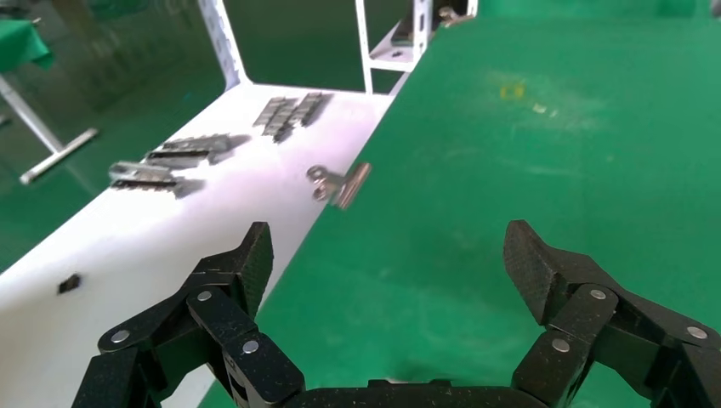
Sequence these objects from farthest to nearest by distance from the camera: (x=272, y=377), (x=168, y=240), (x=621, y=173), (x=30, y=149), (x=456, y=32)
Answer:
(x=30, y=149) > (x=456, y=32) > (x=168, y=240) > (x=621, y=173) > (x=272, y=377)

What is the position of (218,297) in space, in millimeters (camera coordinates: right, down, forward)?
(-41, 25, 105)

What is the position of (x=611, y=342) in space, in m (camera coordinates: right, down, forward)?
(0.068, 0.037, 0.100)

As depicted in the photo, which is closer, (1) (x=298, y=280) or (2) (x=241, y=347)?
(2) (x=241, y=347)

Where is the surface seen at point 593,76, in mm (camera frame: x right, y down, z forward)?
(339, -194, 535)

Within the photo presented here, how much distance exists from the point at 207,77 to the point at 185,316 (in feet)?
9.440

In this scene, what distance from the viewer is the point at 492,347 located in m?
0.278

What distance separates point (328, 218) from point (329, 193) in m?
0.040

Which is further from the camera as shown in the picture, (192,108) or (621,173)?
(192,108)

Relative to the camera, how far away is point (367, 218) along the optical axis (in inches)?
15.00

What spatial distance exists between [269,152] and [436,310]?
0.458 m

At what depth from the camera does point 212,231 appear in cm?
53.9

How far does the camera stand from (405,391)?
0.072 metres

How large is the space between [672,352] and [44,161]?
9.036 ft

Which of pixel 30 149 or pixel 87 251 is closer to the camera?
pixel 87 251

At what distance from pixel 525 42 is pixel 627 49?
0.151m

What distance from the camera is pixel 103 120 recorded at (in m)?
2.350

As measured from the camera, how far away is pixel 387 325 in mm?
297

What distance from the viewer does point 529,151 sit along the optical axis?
0.434m

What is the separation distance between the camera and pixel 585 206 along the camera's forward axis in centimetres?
37.0

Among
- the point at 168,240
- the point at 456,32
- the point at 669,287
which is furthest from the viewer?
the point at 456,32

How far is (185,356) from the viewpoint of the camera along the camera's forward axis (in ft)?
0.331

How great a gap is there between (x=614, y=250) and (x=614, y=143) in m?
0.166
